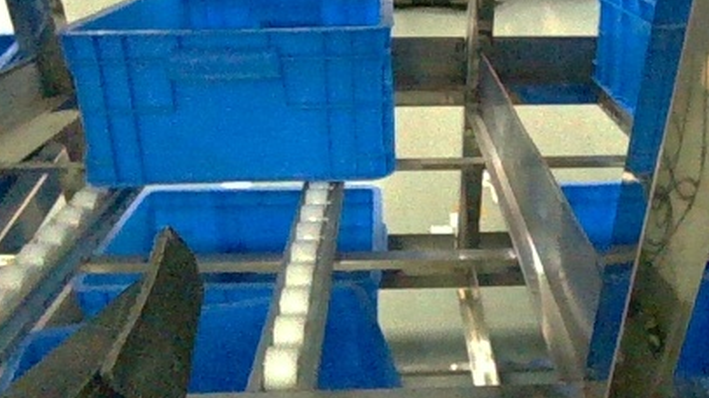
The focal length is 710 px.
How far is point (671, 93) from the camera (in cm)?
30.7
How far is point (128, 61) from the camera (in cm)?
67.0
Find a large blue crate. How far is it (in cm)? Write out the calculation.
Position in the image: (252, 75)
Edges: (77, 84), (389, 75)
Size in the image = √((389 - 77)² + (84 - 75)²) = 312 px
Physical size ≈ 30.1 cm
Distance = focal length × physical size / size in the image = 710 × 30.1 / 312 = 68.5 cm
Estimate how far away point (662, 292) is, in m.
0.366
